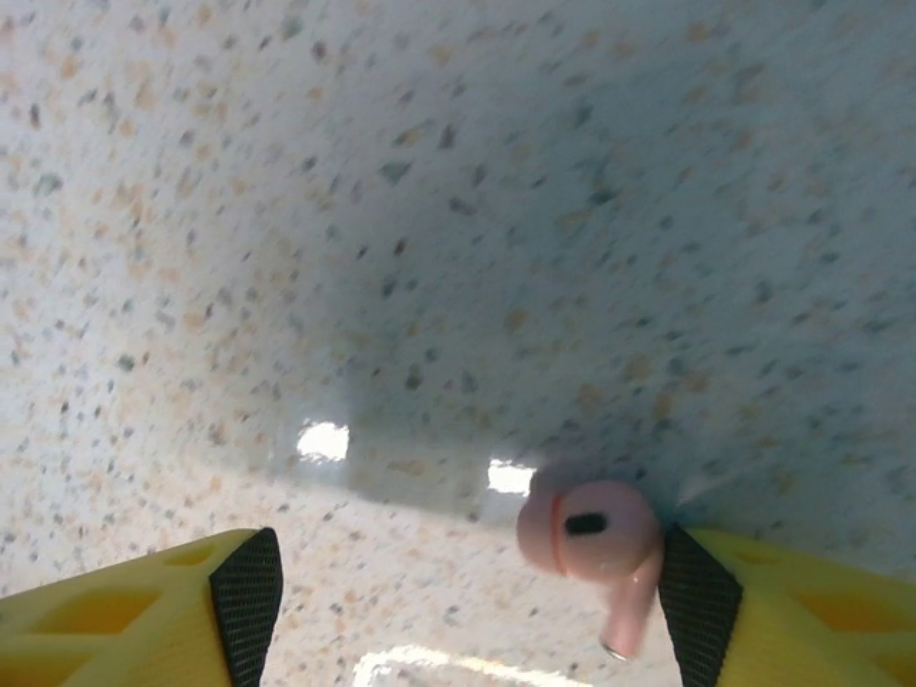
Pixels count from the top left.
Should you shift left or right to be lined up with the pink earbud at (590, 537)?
Right.
